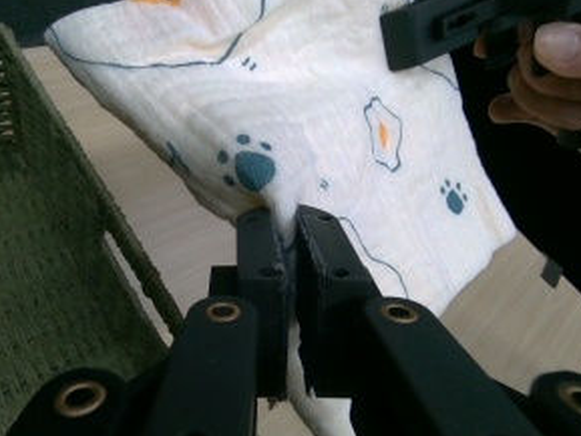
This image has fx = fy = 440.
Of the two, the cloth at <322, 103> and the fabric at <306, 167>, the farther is the cloth.
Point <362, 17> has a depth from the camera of 0.181 metres.
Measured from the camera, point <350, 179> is 0.162 metres away.
